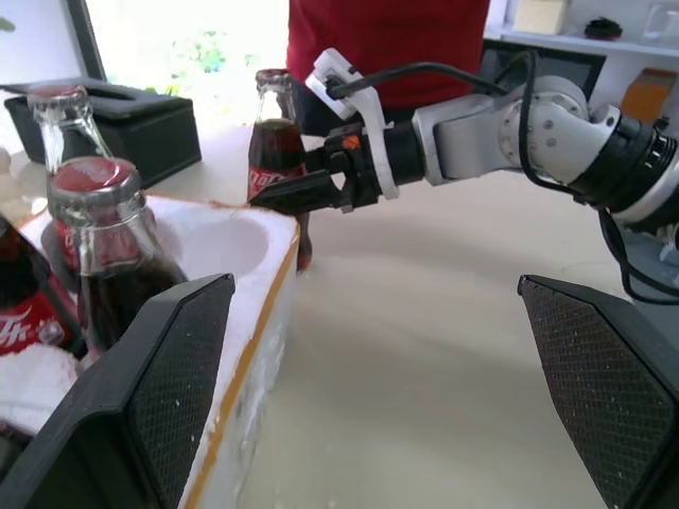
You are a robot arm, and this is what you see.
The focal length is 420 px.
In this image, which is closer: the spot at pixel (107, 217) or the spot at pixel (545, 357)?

the spot at pixel (545, 357)

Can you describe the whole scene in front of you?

Two black gripper fingers reach in over a pale tabletop, with a white box holding capped bottles of dark soda on the left. Across the table, another robot arm in white and black reaches its gripper to a bottle of dark soda. Behind it, someone in a red top stands near a bright window, and a black box sits on the left side of the table.

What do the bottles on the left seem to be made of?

They seem to be made of clear glass.

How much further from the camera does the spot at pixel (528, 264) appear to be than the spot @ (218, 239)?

approx. 14.1 cm

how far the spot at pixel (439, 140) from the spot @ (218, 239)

approx. 17.2 cm

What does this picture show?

It shows a robot arm gripping or touching a soda bottle over a pale table, next to a white box of similar bottles, with your black gripper fingers in the foreground.

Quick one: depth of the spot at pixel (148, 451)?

approx. 6.0 cm

